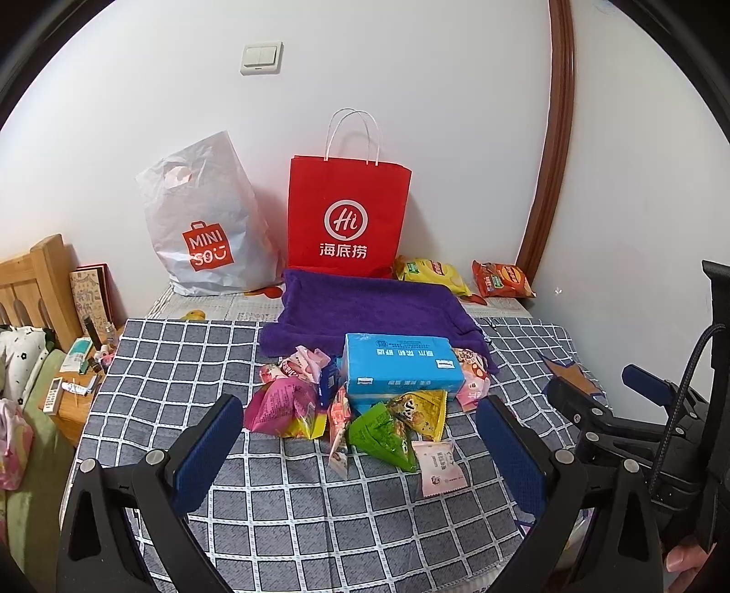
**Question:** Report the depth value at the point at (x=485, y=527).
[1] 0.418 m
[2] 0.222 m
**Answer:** [2]

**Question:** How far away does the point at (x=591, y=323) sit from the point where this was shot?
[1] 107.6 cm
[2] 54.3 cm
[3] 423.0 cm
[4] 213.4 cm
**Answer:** [2]

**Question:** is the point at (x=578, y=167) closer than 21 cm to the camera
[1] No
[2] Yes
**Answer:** [1]

